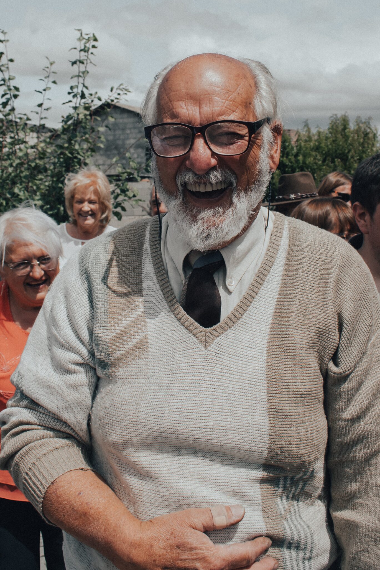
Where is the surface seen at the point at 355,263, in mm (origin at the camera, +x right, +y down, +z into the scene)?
(439, -56, 1446)

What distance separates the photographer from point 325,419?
54.4 inches

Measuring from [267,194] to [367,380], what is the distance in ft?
1.95

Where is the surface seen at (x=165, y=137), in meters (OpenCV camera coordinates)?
(-0.06, -0.38, 1.44)

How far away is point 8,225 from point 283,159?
27545 millimetres

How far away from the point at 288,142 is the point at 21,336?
98.8 feet

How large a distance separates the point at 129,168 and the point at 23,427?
5157 millimetres

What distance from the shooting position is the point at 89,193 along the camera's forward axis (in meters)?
4.48

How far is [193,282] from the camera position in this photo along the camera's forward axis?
1.44 meters

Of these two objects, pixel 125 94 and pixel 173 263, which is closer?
pixel 173 263

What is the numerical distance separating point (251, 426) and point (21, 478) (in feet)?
2.00

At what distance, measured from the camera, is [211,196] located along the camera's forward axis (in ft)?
4.77

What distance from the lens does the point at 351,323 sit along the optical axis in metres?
1.34

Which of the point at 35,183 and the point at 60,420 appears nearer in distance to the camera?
the point at 60,420

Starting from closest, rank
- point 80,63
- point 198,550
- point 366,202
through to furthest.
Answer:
point 198,550, point 366,202, point 80,63

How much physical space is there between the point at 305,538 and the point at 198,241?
80 cm

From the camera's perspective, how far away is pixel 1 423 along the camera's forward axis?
5.06ft

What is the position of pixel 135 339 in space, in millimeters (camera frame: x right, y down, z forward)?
(-139, 139, 1395)

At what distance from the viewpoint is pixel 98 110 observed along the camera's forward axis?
19.4ft

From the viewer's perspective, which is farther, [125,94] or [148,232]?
[125,94]

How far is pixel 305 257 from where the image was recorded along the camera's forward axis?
144cm

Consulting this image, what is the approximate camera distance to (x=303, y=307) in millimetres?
1352

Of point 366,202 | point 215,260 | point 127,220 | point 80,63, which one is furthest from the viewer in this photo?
point 127,220
